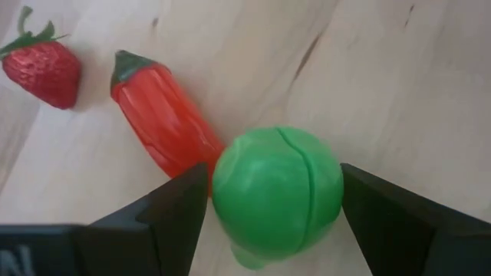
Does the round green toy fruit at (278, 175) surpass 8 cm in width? no
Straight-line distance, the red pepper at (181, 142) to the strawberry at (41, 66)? 8.6 cm
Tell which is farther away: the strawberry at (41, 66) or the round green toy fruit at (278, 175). the strawberry
